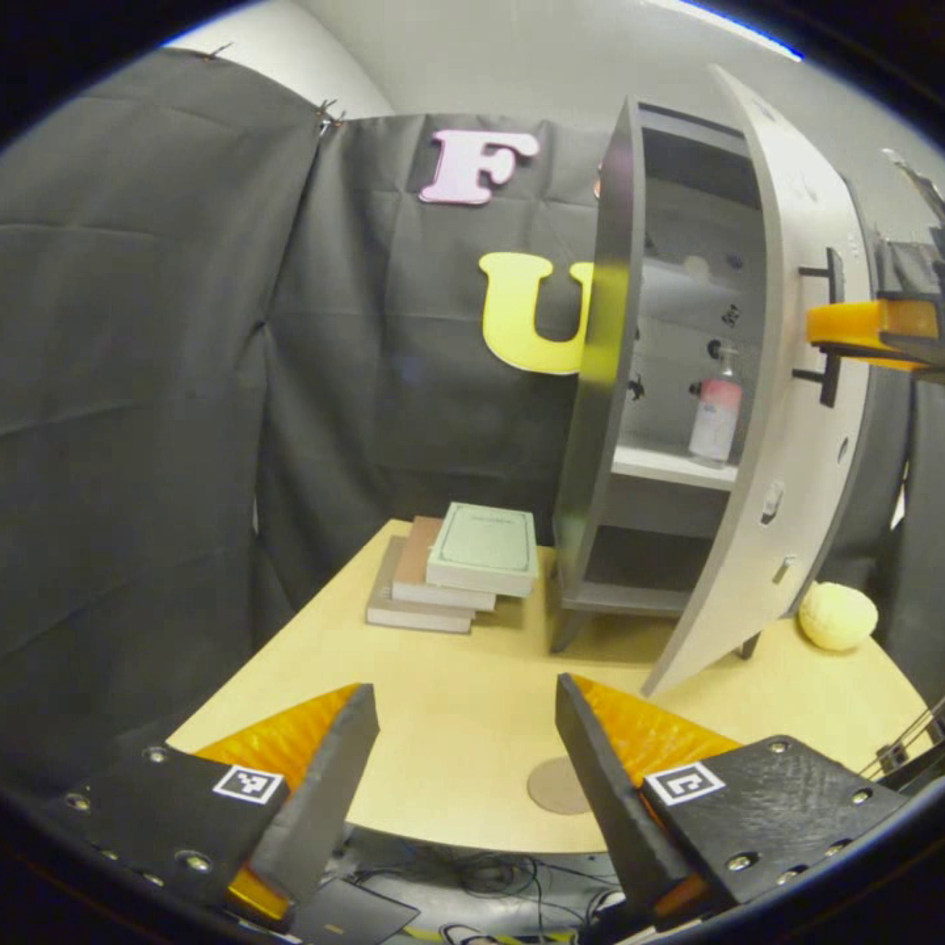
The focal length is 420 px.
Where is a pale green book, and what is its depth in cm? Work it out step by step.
Pixel: (483, 559)
Edge pixels: (434, 542), (537, 556)
Span in pixels = √((537 - 434)² + (556 - 542)²) = 104 px
Actual span ≈ 18.5 cm
Depth = focal length · actual span / span in pixels = 420 · 18.5 / 104 = 74.7 cm
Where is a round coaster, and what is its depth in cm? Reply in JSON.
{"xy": [553, 785], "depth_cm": 35.9}
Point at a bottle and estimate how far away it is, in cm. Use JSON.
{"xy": [722, 389], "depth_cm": 52.0}
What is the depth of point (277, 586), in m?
1.141
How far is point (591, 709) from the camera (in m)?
0.116
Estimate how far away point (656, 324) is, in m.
0.705
